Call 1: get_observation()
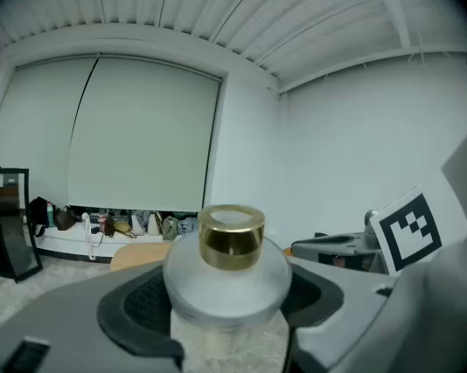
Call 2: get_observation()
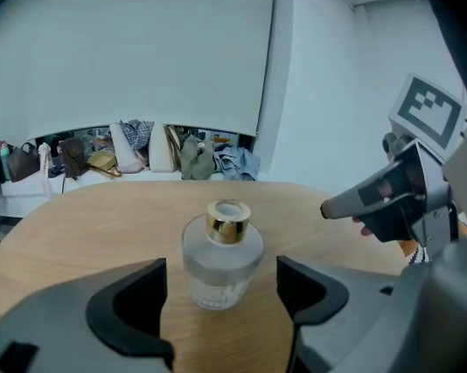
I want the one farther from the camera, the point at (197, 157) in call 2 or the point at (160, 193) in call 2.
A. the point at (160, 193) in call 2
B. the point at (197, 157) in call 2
B. the point at (197, 157) in call 2
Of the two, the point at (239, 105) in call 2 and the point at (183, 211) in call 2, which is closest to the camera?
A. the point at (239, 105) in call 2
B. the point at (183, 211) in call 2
B. the point at (183, 211) in call 2
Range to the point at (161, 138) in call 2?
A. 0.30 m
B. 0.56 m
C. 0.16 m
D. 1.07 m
B. 0.56 m
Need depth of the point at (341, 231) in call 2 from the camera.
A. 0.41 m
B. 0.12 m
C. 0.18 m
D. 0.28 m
D. 0.28 m
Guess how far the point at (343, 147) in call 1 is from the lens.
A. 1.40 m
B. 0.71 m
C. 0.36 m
A. 1.40 m
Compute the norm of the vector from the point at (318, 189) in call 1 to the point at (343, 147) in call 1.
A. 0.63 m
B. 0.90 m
A. 0.63 m
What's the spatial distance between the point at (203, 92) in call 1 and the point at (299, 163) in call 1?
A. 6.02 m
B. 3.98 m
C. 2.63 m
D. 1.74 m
D. 1.74 m
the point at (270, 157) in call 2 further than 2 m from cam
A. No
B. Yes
A. No
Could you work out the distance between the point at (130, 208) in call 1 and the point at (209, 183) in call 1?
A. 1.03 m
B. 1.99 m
A. 1.03 m
